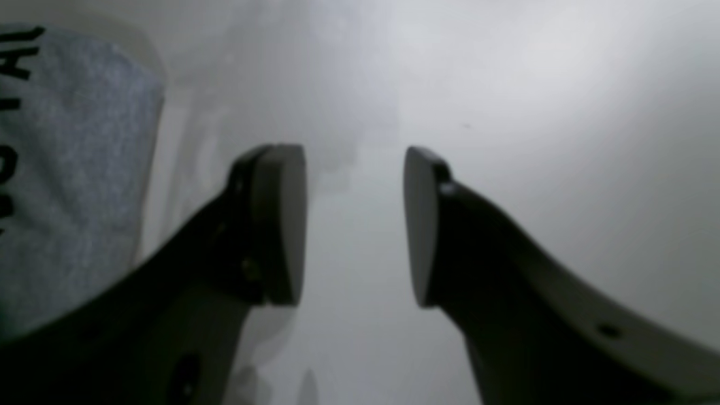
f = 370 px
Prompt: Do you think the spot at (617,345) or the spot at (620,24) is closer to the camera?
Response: spot at (617,345)

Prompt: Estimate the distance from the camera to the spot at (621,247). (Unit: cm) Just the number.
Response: 26.5

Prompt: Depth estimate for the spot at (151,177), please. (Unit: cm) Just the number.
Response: 23.0

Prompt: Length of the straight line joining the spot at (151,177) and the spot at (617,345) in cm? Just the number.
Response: 24.6

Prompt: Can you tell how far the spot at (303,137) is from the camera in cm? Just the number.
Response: 24.6

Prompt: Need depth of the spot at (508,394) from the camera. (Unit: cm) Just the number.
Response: 7.0

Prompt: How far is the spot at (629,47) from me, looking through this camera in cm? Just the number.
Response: 29.0

